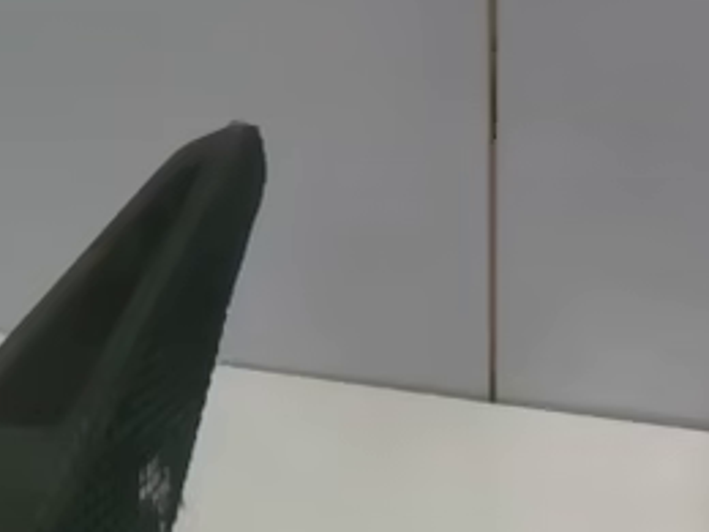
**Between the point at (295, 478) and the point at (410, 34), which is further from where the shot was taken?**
The point at (295, 478).

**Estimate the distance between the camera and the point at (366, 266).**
474 millimeters.

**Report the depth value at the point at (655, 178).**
389 millimeters.

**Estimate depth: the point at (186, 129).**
459 millimeters.

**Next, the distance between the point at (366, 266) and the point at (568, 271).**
107 millimeters.

